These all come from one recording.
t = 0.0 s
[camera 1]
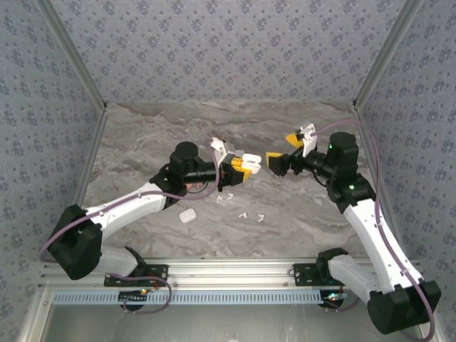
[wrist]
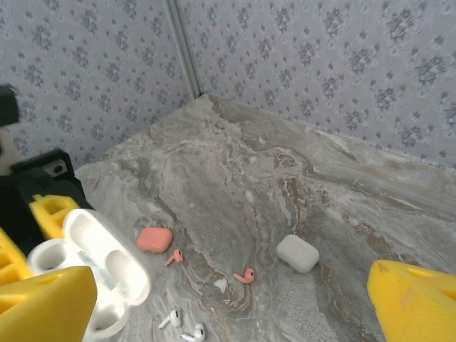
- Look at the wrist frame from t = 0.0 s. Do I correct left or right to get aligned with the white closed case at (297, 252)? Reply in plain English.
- Looks like right.
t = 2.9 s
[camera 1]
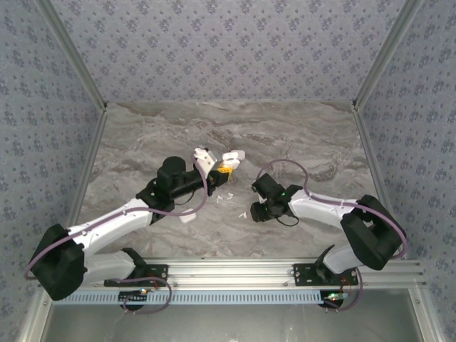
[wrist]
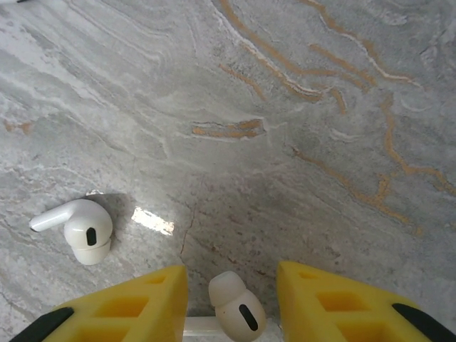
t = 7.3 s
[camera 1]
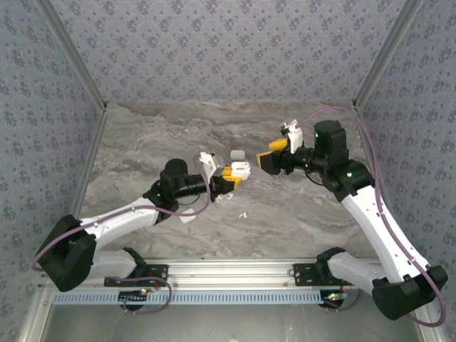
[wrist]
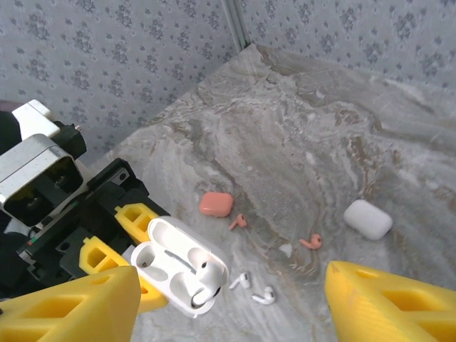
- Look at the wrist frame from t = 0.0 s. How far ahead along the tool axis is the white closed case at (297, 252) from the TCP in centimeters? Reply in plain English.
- 24.4 centimeters ahead.
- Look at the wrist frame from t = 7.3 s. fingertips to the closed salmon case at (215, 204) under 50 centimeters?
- Yes.
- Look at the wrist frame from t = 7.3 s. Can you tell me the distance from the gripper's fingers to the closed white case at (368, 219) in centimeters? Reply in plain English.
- About 35.2 centimeters straight-line.
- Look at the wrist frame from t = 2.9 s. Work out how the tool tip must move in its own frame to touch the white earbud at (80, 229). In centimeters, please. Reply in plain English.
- It's 4.9 centimeters left, 1.7 centimeters up and 0.4 centimeters forward.
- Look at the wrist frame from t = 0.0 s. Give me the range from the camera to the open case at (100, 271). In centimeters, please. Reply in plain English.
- It's about 13.5 centimeters away.
